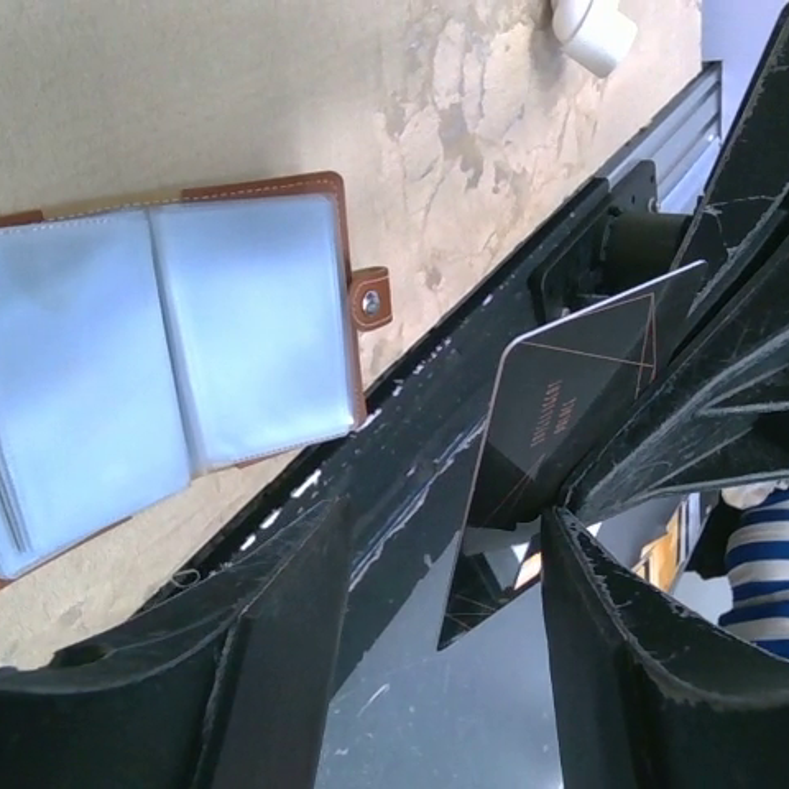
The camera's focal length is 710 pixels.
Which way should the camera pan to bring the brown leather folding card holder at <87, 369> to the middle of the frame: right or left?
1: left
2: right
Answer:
1
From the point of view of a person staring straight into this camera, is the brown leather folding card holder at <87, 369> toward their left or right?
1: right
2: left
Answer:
1
